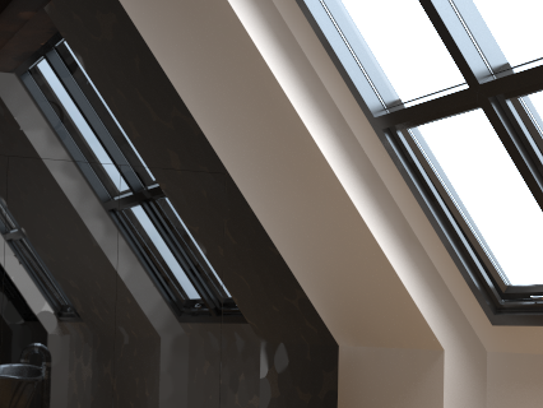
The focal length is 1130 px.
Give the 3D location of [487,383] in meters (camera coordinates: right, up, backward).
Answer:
(1.13, -0.95, -6.11)

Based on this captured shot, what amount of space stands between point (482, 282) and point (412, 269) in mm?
363

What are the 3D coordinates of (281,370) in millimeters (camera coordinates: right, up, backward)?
(57, -999, -6806)

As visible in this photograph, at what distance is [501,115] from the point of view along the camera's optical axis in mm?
4939

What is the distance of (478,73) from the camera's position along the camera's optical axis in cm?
491

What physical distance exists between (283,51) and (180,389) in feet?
6.77

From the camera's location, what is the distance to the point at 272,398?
6764mm

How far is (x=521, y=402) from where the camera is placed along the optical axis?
19.2 ft

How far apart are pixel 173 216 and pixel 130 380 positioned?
3.25 ft

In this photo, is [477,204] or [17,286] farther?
[17,286]

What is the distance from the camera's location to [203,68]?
20.5 ft

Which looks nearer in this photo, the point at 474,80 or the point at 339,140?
the point at 474,80

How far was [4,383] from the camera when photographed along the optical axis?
6054 mm

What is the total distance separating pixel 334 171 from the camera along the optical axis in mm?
5829

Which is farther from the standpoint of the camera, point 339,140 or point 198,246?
point 198,246

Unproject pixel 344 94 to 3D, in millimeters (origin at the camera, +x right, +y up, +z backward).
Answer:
(355, 537, -5757)

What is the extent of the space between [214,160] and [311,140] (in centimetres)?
107

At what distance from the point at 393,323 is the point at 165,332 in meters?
1.29

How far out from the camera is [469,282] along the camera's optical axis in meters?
5.84

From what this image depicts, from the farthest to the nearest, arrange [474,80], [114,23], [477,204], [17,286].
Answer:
1. [114,23]
2. [17,286]
3. [477,204]
4. [474,80]

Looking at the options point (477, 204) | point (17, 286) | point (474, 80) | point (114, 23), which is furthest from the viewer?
point (114, 23)

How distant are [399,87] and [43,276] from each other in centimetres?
221

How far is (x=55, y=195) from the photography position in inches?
247
